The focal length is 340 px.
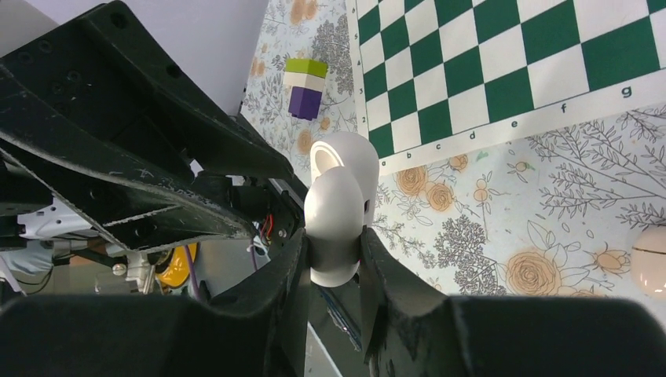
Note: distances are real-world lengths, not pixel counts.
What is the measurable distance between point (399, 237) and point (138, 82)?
28.7 centimetres

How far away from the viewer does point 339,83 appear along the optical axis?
46.2 cm

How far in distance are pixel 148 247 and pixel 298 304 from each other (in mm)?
123

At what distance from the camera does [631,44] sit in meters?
0.223

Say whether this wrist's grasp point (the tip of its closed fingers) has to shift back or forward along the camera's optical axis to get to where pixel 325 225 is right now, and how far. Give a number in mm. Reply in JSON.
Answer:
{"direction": "back", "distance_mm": 27}

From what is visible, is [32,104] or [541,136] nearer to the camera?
[32,104]

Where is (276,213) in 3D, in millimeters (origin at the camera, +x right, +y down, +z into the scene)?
(-100, 35, 572)

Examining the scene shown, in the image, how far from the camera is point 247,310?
64 millimetres

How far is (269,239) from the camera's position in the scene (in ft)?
1.957

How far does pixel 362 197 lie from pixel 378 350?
0.057 m

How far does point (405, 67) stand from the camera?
371 mm

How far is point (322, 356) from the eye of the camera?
1.563 ft

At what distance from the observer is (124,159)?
14.7 cm

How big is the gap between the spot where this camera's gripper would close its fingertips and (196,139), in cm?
9.7

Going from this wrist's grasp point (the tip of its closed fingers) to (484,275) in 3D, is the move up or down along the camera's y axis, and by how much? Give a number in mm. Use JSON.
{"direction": "down", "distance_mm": 55}

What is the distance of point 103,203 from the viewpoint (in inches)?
6.58

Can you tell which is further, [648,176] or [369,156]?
[648,176]

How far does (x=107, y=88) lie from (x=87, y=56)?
0.016m

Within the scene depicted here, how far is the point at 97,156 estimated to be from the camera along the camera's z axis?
0.470ft

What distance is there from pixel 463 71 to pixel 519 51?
5.1 cm

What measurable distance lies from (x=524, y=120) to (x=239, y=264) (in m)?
0.599

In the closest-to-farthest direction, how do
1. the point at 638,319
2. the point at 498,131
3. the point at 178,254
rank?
the point at 638,319, the point at 498,131, the point at 178,254

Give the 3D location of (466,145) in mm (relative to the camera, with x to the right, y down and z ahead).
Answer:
(121, -43, 313)

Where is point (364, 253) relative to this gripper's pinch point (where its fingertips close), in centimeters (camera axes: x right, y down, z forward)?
(1.0, 0.2, -3.7)

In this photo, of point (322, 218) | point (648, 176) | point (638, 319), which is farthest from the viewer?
point (648, 176)

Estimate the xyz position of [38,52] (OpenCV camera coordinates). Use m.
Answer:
(-0.133, -0.063, 0.150)

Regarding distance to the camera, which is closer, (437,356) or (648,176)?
(437,356)
